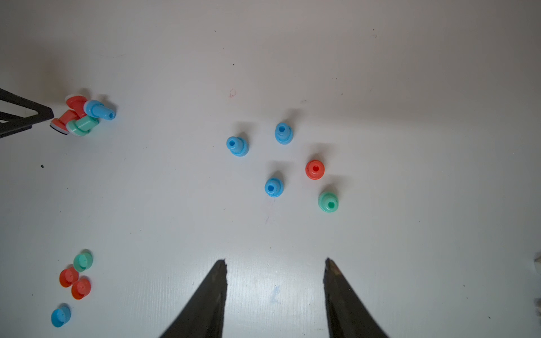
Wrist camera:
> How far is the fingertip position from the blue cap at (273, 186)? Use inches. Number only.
6.2
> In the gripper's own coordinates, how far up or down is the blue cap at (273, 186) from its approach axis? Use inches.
1.8 down
